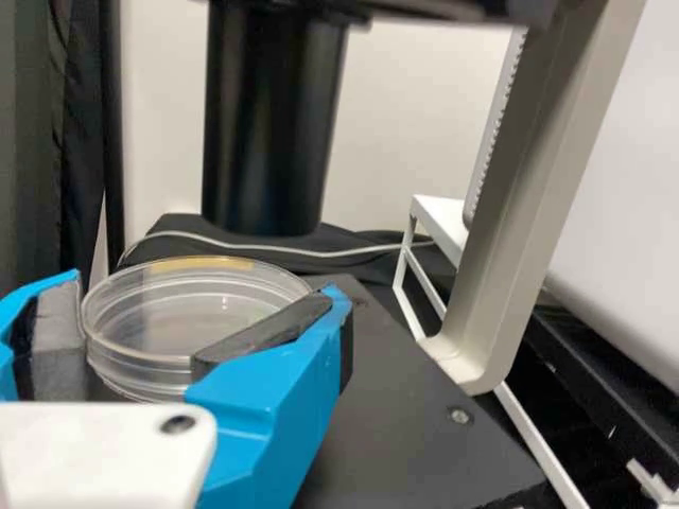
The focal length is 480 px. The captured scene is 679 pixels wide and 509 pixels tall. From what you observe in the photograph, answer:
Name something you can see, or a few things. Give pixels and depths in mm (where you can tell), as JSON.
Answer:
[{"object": "clear petri dish", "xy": [160, 330]}, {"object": "black cylinder", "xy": [274, 127], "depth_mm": 147}]

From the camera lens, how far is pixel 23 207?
2.229 ft

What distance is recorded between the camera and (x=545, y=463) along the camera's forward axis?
0.33 meters

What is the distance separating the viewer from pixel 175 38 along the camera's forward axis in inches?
28.83

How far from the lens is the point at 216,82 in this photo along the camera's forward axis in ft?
0.48

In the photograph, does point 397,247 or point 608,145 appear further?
point 397,247

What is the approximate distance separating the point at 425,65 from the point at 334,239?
325 mm

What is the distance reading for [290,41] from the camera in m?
0.14

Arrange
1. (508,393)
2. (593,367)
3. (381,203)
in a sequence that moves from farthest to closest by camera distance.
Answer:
(381,203) → (508,393) → (593,367)

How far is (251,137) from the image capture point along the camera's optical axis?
0.484ft

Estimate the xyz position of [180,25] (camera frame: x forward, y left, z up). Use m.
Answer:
(0.727, 0.235, 0.340)

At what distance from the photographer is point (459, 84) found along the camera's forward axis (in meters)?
0.81

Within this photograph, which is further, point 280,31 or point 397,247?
point 397,247

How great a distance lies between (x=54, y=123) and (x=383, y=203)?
0.55 meters

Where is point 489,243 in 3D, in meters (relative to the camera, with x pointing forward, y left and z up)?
(0.243, -0.078, 0.004)

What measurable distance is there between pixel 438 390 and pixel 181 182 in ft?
2.29

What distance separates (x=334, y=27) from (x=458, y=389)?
0.531 feet

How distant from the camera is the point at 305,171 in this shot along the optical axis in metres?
0.16
